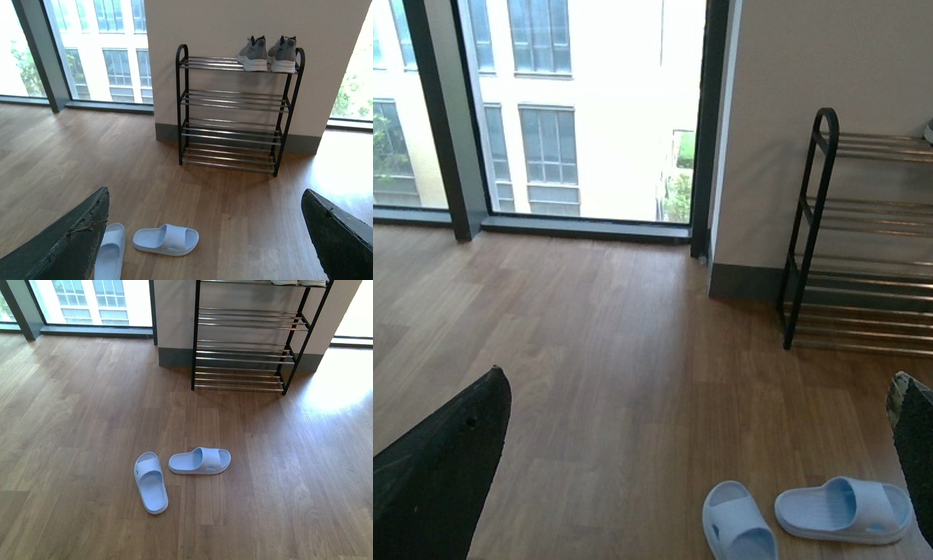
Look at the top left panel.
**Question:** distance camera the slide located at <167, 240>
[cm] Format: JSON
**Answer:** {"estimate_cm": 76.6}

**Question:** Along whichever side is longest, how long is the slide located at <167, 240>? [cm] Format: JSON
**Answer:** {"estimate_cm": 22.0}

